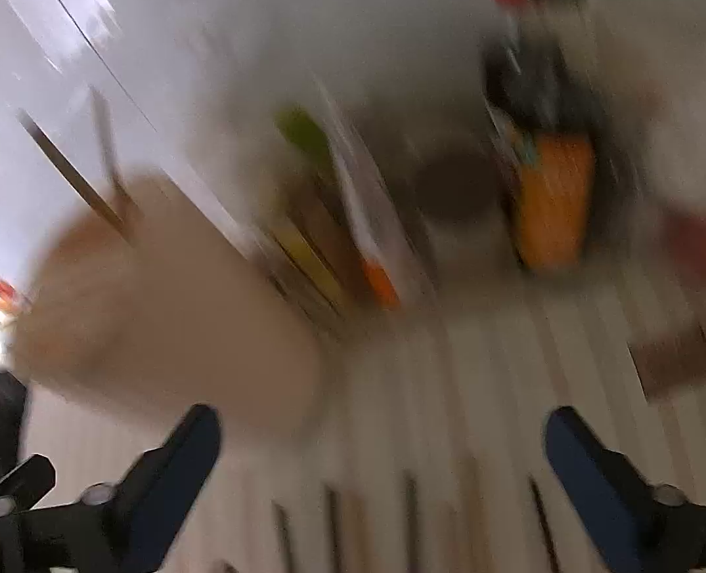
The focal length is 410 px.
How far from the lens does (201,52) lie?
0.827 feet

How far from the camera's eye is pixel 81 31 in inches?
8.26

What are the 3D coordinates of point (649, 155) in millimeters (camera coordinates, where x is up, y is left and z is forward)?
(85, -186, 197)

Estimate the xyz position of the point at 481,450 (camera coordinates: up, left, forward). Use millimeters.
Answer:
(-110, -85, 245)

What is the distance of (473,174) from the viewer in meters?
0.223

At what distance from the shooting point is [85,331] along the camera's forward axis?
143 mm

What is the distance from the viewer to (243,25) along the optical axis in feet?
0.784

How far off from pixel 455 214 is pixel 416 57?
13.8 centimetres

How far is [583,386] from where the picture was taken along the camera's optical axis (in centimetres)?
23.9

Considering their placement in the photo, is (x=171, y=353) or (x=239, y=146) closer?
(x=171, y=353)

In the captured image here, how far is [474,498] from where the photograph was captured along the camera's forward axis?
230mm

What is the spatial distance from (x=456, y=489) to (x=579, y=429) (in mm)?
185

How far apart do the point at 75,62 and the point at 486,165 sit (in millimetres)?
322

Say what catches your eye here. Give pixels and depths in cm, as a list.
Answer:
- green-topped packet [307, 132]: 26.8 cm
- orange label [550, 165]: 20.1 cm

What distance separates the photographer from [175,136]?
31.2 cm

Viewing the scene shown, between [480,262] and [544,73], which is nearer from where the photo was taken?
[544,73]

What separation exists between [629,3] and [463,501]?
35.0 cm

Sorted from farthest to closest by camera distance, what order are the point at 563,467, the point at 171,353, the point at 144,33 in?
the point at 144,33 > the point at 171,353 > the point at 563,467
